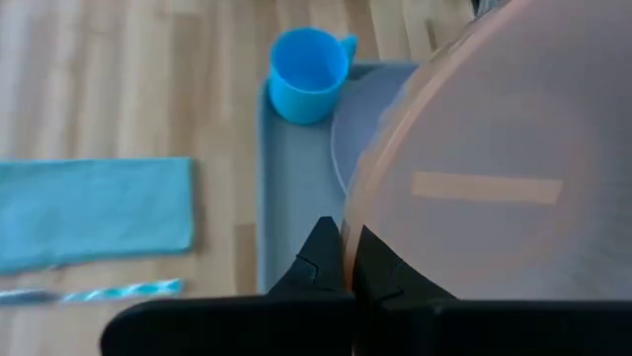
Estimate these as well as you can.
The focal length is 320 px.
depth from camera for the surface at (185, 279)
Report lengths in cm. ~35.9 centimetres.
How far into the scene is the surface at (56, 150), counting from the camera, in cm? ~37.7 centimetres.
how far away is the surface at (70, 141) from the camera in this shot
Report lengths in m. ~0.383 metres.
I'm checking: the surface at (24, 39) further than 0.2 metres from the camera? Yes.
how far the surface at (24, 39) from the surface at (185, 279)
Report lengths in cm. ~37.7 centimetres.
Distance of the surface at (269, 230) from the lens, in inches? ~14.9 inches.
